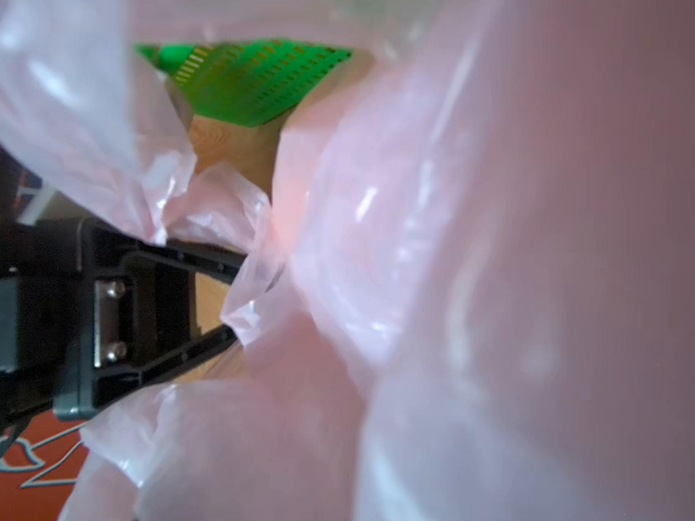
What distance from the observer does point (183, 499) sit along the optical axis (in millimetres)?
63

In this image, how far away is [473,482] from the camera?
0.068 m

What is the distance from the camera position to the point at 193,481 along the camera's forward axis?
0.219 ft

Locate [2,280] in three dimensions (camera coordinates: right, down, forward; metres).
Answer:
(-0.104, 0.006, 0.087)

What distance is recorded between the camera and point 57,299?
100 millimetres

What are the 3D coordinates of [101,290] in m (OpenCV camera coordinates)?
(-0.087, 0.010, 0.104)

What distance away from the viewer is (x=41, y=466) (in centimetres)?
46.7

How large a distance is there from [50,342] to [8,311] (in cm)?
1.6

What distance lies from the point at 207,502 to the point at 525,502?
0.329 ft

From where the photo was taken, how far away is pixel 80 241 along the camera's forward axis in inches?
3.85

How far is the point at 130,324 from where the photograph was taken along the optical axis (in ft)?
0.378

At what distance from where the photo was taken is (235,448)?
0.315ft

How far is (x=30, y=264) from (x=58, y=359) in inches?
1.27

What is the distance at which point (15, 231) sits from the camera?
0.291ft

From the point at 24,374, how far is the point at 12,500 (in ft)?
2.054

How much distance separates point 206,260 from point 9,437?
3.88 inches

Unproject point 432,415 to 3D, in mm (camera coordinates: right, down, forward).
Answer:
(33, 58, 125)
